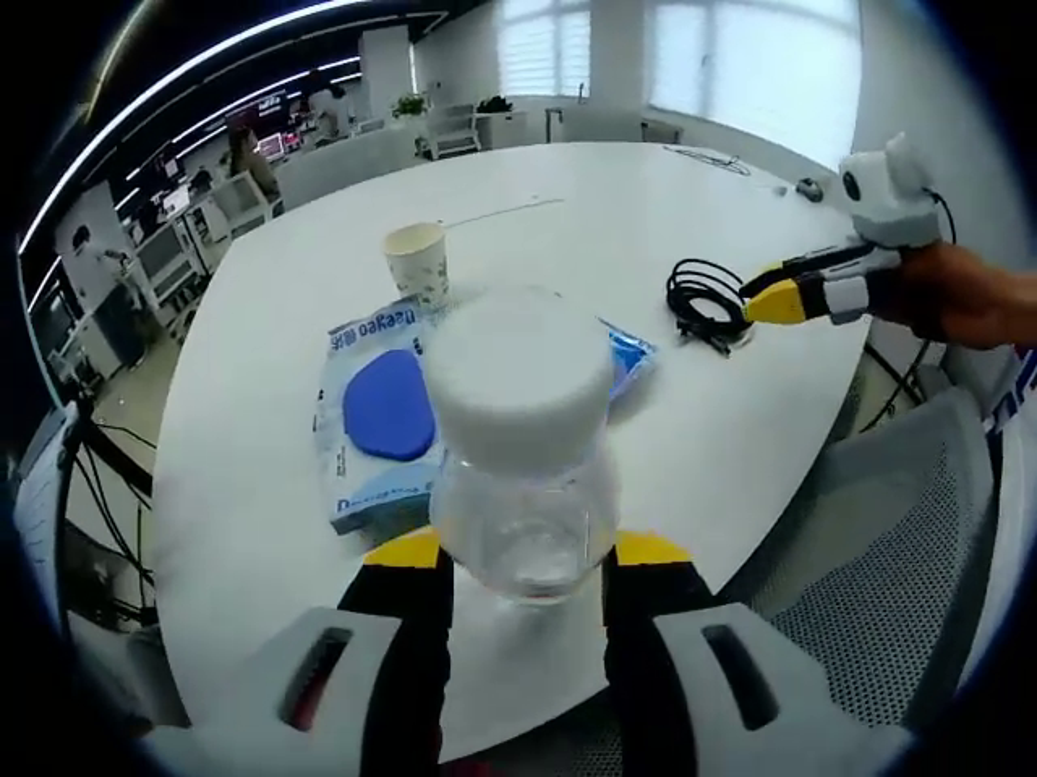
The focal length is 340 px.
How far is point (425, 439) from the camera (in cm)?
23.6
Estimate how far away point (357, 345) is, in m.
0.291
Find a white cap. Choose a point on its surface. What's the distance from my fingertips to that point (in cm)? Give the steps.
Where the fingertips would meet: at (521, 517), depth ≈ 12.4 cm
White cap: at (520, 368), depth ≈ 5.6 cm
Forward = object depth − fingertip depth = 5.6 − 12.4 = -6.8 cm
Right of the fingertips ≈ 0.1 cm
Down from the fingertips ≈ -5.3 cm
Total distance = √(forward² + right² + down²) = √((-6.8)² + 0.1² + (-5.3)²) = 8.6 cm
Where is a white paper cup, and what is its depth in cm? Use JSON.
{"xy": [415, 250], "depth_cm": 28.1}
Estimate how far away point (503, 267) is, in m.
0.404
